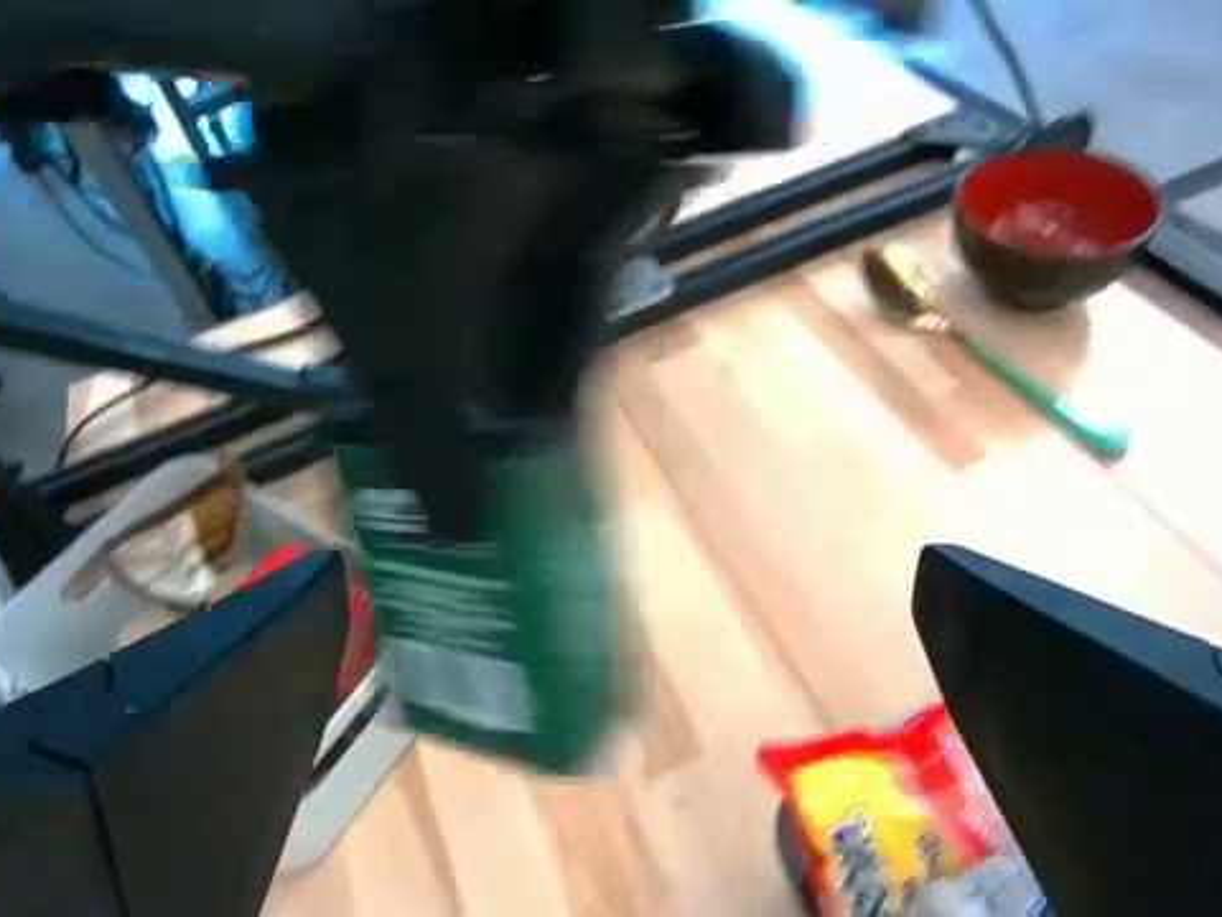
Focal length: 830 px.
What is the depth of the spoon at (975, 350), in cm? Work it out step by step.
Real size ≈ 19.3 cm
Edges: (864, 256), (1103, 458)
Size in pixels = √((1103 − 864)² + (458 − 256)²) = 313 px
Depth = focal length × real size / size in pixels = 830 × 19.3 / 313 = 51.2 cm
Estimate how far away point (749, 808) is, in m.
0.371
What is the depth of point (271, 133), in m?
0.112
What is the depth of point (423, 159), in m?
0.105
